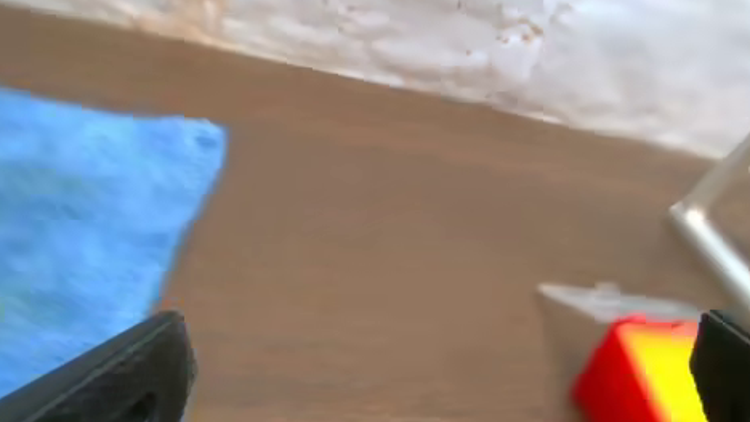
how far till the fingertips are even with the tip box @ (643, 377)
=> 0.119 m.
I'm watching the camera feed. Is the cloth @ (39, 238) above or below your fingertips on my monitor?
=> Above.
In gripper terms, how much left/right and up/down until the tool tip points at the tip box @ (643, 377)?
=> 0.101 m right / 0.145 m down.
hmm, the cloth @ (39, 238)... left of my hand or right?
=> Left.
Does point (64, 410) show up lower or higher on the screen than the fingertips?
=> Lower.
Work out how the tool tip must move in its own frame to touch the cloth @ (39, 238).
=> 0.231 m left / 0.099 m down / 0.152 m forward.
